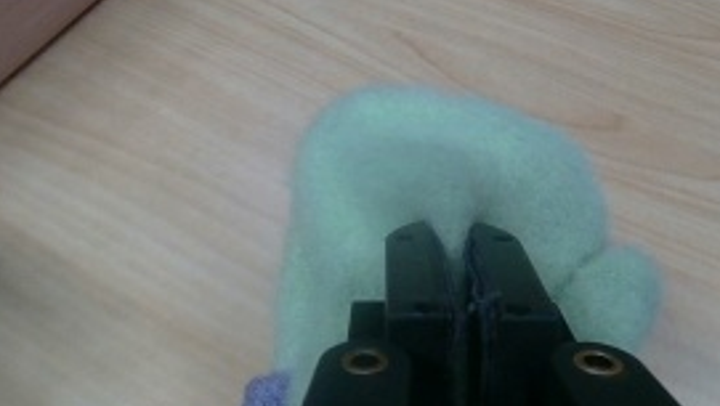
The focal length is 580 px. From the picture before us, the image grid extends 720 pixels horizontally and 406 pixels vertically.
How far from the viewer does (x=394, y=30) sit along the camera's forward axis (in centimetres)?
24.7

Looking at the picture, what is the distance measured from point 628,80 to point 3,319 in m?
0.24

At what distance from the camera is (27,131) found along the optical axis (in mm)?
236

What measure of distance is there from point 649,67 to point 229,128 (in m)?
0.17

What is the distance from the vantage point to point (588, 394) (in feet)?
0.20

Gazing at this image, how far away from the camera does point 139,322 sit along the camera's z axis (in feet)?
0.62

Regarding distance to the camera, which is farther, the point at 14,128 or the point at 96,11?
the point at 96,11

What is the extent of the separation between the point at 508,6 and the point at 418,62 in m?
0.05

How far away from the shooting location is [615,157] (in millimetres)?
204

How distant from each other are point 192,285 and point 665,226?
159mm

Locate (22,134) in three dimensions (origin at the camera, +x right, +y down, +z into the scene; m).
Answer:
(-0.132, -0.027, 0.235)

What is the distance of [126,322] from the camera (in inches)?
7.43

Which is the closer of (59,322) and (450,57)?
(59,322)

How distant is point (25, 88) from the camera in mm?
248

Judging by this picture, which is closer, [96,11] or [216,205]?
[216,205]

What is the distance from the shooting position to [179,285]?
194 mm

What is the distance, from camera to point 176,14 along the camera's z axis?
0.26 m

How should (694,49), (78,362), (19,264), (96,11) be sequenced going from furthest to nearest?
(96,11) → (694,49) → (19,264) → (78,362)

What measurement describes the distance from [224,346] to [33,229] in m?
0.09

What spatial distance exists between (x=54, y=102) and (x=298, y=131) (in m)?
0.10

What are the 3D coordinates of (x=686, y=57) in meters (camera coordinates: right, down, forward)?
(0.129, -0.058, 0.225)

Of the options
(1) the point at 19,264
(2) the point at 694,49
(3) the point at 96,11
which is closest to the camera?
(1) the point at 19,264

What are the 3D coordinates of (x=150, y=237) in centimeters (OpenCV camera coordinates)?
(-7.3, 1.2, 20.5)
